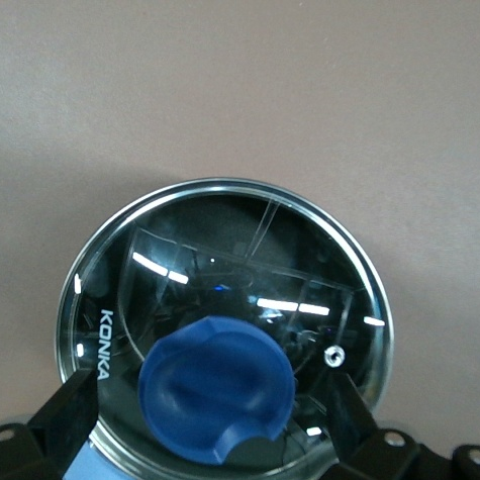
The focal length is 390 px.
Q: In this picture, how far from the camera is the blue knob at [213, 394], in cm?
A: 15.7 cm
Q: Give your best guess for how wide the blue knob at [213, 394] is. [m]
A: 0.062 m
